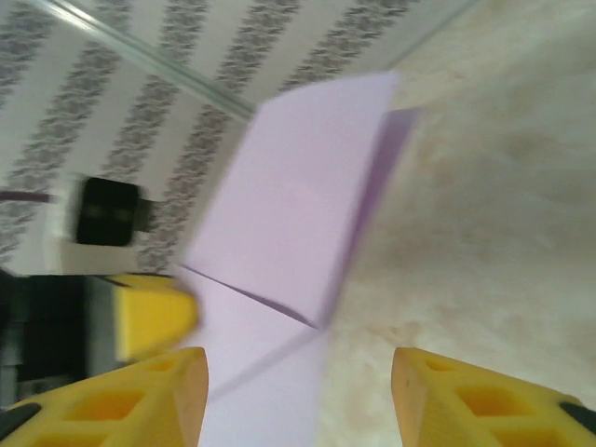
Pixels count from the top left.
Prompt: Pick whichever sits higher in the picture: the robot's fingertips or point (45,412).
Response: the robot's fingertips

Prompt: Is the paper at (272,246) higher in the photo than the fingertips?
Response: yes

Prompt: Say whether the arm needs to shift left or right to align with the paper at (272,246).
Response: left

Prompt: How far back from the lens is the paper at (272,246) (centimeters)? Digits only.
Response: 15.5

